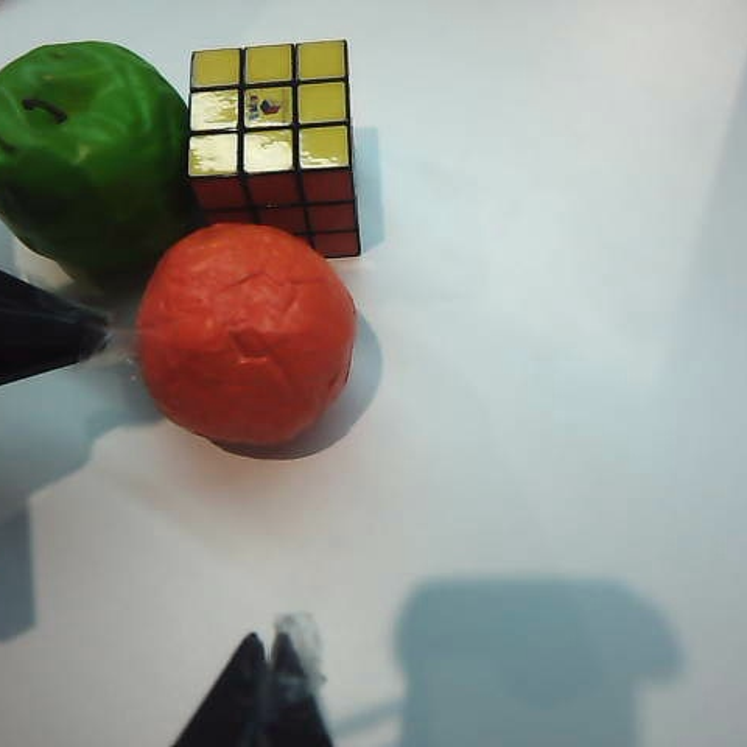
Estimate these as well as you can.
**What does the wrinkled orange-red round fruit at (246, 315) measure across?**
Approximately 0.066m.

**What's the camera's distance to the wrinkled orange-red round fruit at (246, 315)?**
0.204m.

